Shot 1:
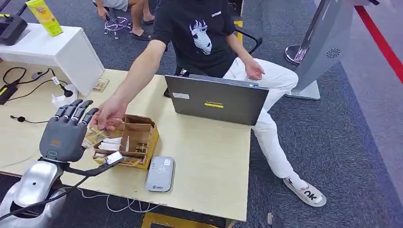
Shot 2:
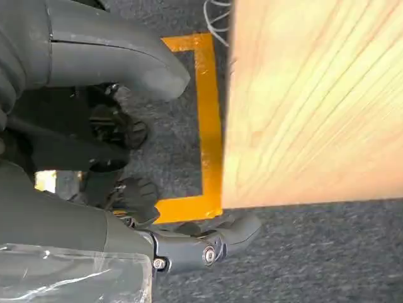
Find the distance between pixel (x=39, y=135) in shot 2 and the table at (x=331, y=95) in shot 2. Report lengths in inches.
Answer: ~10.1 inches
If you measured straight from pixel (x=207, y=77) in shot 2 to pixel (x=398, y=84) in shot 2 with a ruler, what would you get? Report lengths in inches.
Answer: They're about 30.2 inches apart.
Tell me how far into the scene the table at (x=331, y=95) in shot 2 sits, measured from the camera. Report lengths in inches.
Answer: Depth: 8.0 inches.
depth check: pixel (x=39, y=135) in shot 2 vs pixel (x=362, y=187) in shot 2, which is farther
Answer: Pixel (x=362, y=187) in shot 2.
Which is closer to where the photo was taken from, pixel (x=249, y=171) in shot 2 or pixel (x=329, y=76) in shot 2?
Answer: Pixel (x=329, y=76) in shot 2 is in front.
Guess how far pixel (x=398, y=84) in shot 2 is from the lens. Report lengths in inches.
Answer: 7.7 inches, roughly.
